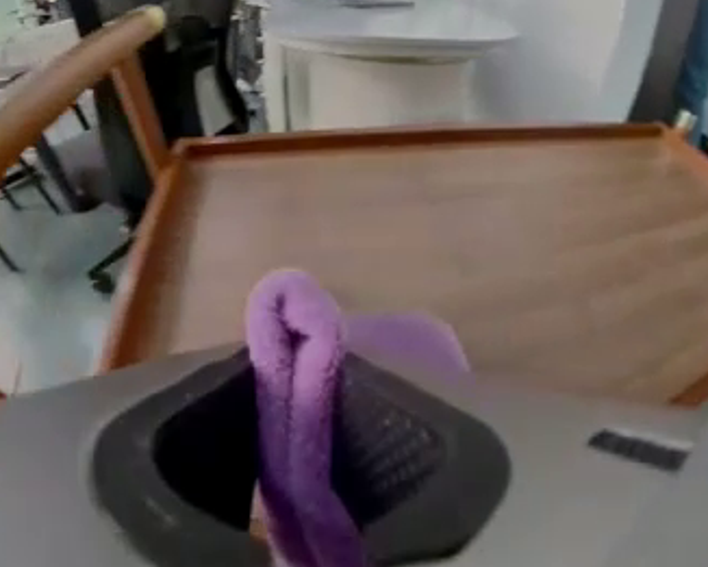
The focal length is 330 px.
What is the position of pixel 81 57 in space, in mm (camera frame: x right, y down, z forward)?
(-153, -120, 113)

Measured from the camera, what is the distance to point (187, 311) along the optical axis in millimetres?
181

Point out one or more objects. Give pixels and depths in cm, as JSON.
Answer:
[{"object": "cloth", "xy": [305, 433], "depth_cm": 10.3}]

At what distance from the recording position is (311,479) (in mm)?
105

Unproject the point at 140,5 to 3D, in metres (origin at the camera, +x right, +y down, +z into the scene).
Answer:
(-0.338, -0.435, 0.323)

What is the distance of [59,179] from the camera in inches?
19.83

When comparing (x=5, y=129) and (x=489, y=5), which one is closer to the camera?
(x=5, y=129)

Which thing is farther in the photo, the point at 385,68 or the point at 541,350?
the point at 385,68

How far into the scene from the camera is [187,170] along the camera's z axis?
0.809 ft

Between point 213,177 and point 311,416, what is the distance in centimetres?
21.9

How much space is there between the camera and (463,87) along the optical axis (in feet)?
1.457

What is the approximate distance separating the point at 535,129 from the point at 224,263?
33.3cm

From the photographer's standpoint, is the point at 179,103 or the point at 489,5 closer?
the point at 179,103

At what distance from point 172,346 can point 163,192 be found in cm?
12.0

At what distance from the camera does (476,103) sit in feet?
2.662

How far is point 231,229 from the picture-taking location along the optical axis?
21.8 cm

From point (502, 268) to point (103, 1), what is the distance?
59.1 centimetres

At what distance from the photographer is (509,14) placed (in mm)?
572
